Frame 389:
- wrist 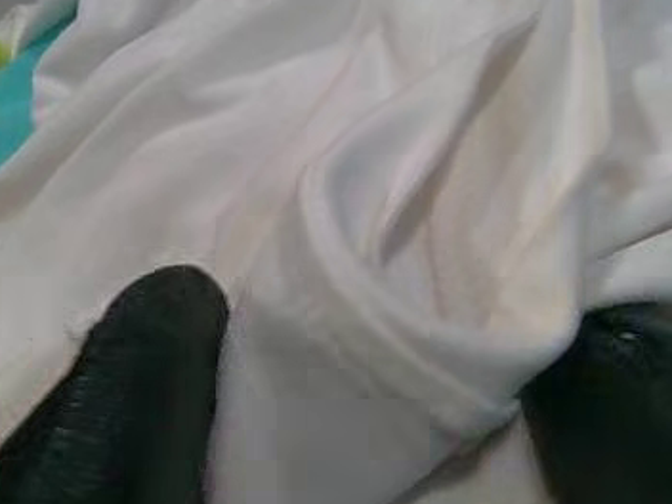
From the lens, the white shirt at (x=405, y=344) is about 77 millimeters away.
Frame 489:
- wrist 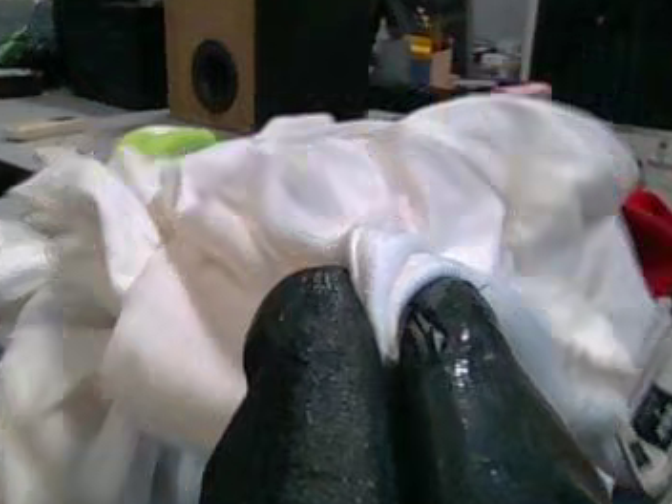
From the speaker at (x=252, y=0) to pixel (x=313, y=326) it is 1091 millimeters.
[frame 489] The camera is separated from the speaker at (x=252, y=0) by 1098 millimeters.
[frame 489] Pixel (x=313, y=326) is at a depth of 76 millimeters.
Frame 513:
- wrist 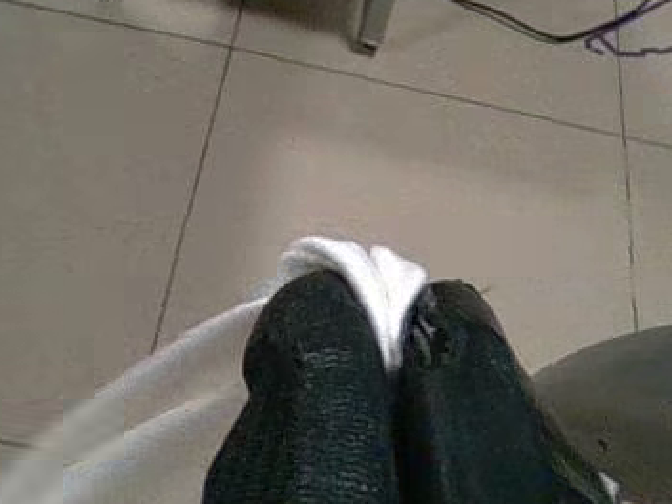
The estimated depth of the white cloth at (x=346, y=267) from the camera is 91 millimeters.
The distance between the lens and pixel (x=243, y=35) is 1040 millimeters.
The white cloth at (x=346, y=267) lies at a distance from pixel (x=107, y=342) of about 790 millimeters.
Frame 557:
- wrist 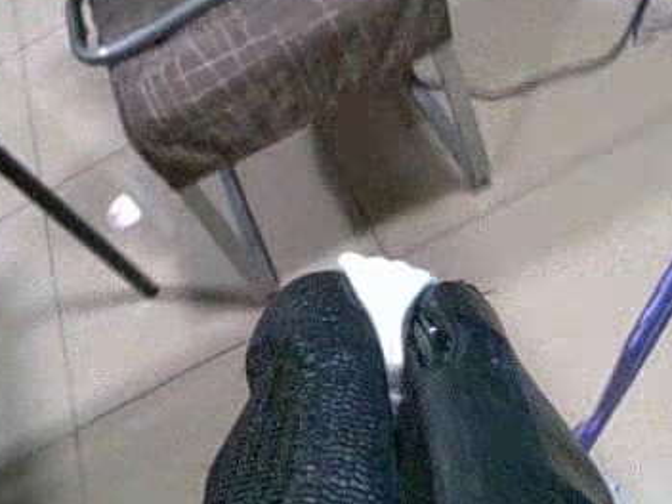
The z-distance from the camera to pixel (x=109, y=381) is 1221 millimeters.
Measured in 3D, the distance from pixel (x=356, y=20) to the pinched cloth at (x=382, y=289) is 826 millimeters.
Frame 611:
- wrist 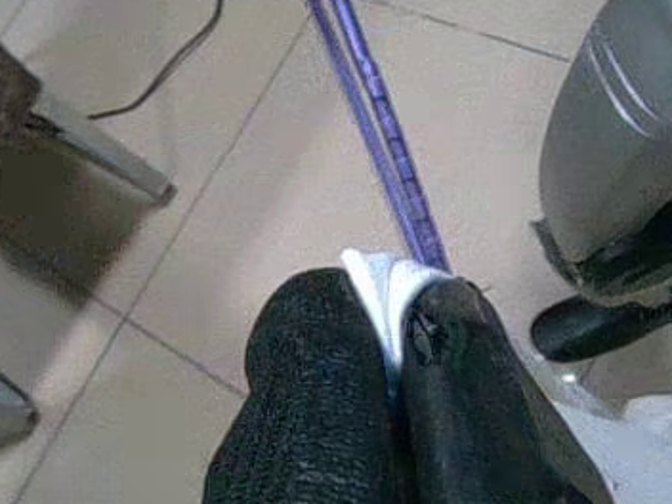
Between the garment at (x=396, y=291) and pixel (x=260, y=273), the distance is 927 millimeters.
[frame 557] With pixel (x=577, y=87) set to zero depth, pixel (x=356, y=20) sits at -344 millimeters.
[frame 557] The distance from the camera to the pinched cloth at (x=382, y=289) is 87 millimeters.
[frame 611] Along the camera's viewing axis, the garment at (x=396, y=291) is 83 millimeters out.
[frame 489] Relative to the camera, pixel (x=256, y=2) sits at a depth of 1099 millimeters.
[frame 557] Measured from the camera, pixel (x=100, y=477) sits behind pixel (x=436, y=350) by 1054 millimeters.
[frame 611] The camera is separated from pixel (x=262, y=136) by 1072 millimeters.
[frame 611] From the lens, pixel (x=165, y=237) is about 1075 millimeters away.
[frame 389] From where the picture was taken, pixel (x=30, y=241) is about 154 millimeters away.
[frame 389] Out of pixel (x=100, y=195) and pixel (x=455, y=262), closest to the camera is pixel (x=455, y=262).
